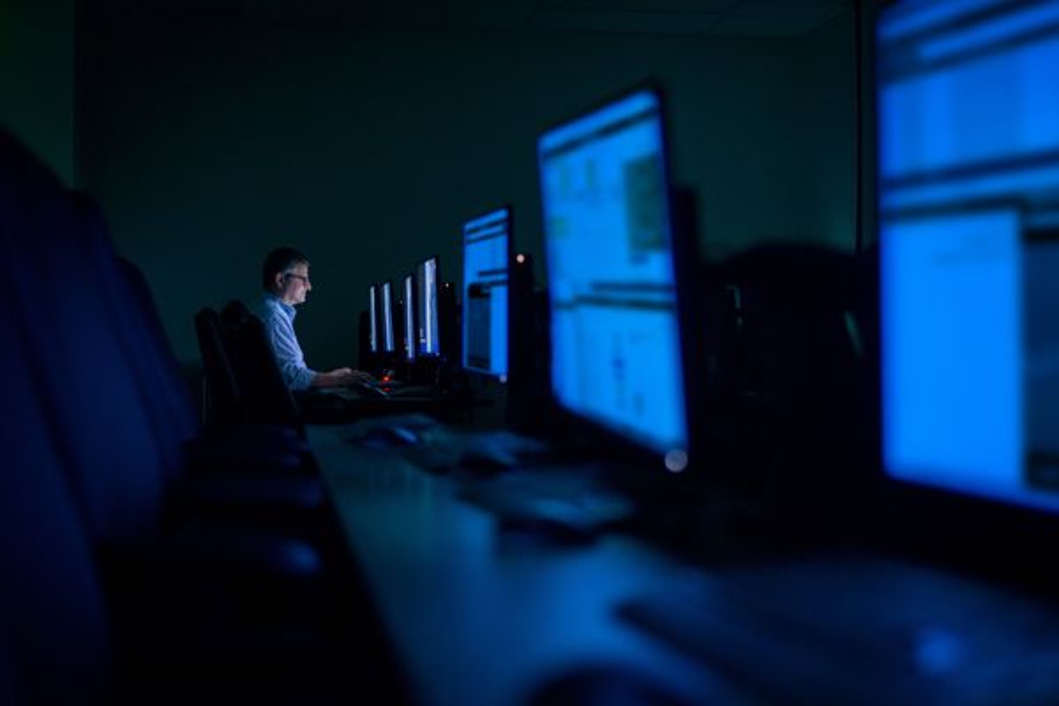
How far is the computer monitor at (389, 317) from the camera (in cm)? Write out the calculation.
Edges: (386, 281), (389, 353)
Actual size ≈ 33.3 cm
Size in the image = √((389 - 386)² + (353 - 281)²) = 72 px
Focal length ≈ 910 px
Depth = focal length × actual size / size in the image = 910 × 33.3 / 72 = 420.9 cm
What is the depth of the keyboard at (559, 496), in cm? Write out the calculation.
Edges: (464, 487), (634, 509)
Actual size ≈ 23.2 cm
Size in the image = √((634 - 464)² + (509 - 487)²) = 171 px
Depth = focal length × actual size / size in the image = 910 × 23.2 / 171 = 123.5 cm
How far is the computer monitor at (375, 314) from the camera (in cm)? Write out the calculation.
Edges: (373, 284), (375, 354)
Actual size ≈ 36.8 cm
Size in the image = √((375 - 373)² + (354 - 284)²) = 70 px
Depth = focal length × actual size / size in the image = 910 × 36.8 / 70 = 478.4 cm
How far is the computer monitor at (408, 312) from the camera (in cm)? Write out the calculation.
Edges: (409, 274), (410, 362)
Actual size ≈ 34.9 cm
Size in the image = √((410 - 409)² + (362 - 274)²) = 88 px
Depth = focal length × actual size / size in the image = 910 × 34.9 / 88 = 360.9 cm
